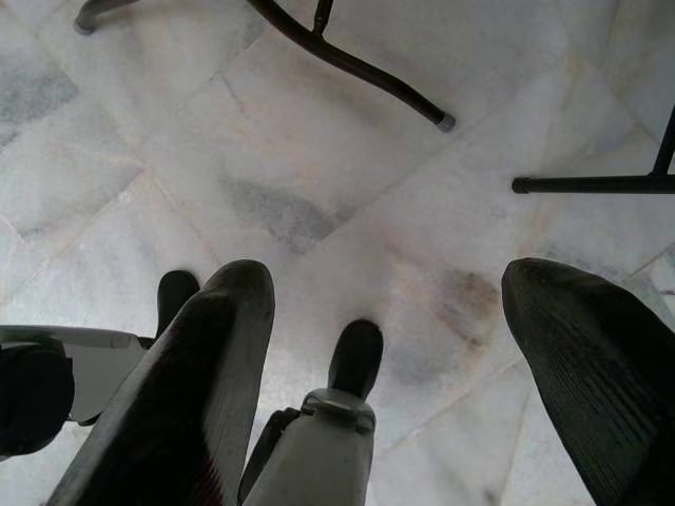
Camera-wise, point (291,136) or point (45,346), which is closer? Tell me briefly.

I'd say point (45,346).

I'd like the distance from the camera to point (653,173). Roughly is fine. Tell me briefly.

Roughly 19 in from the viewpoint.

Is point (497,63) more than 10 in from where the picture was taken? Return a boolean.

True

From point (212,77), how far is point (497,63)? Roughly is fine. Tell me briefly.

approx 18 in

